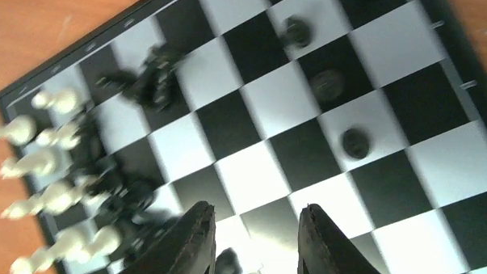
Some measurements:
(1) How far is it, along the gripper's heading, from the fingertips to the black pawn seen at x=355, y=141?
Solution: 0.060 m forward.
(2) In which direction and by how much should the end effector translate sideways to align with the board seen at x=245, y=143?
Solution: 0.008 m left to line up with the board.
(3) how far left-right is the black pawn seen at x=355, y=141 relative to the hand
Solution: Best guess: 0.046 m right.
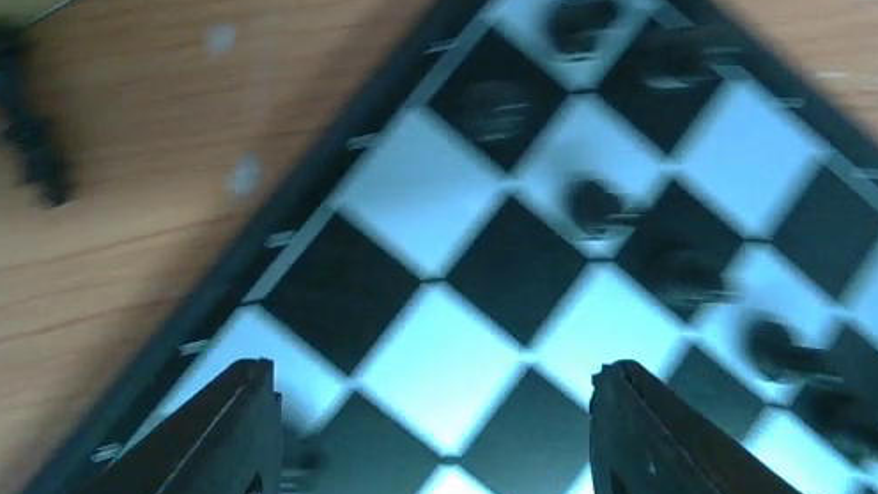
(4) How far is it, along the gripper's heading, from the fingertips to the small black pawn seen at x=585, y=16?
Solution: 0.102 m forward.
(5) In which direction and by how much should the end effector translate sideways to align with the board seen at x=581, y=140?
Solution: 0.038 m right to line up with the board.
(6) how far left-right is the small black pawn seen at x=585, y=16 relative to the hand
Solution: Best guess: 0.037 m right.
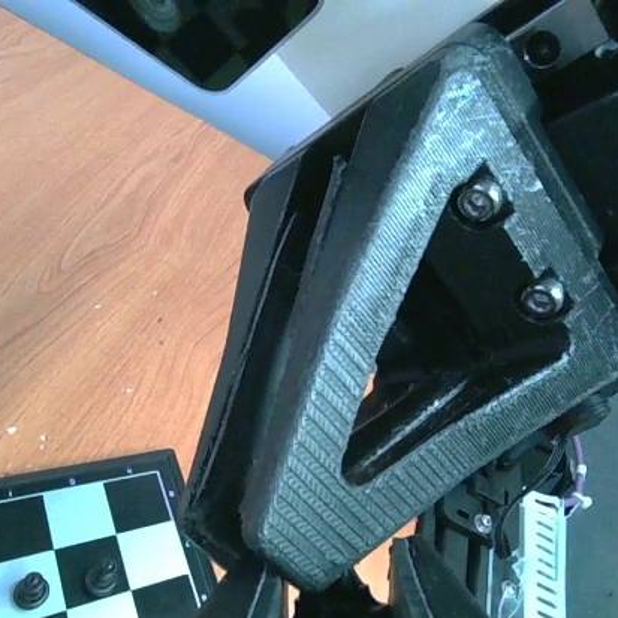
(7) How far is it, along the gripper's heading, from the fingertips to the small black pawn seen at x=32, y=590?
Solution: 0.134 m forward.
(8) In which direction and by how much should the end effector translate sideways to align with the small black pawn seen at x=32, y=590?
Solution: 0.147 m left to line up with the small black pawn seen at x=32, y=590.
